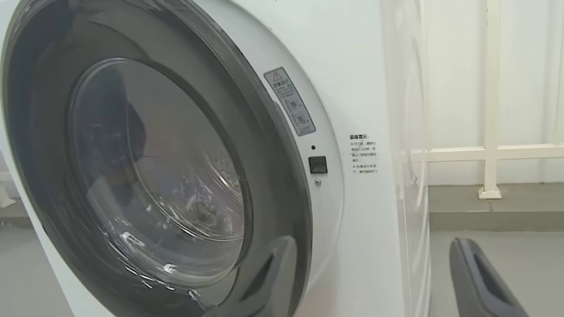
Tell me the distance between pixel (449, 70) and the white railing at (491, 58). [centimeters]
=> 14.2 cm
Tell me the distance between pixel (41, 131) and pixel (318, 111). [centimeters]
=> 37.7 cm
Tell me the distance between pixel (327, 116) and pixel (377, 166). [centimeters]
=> 8.0 cm
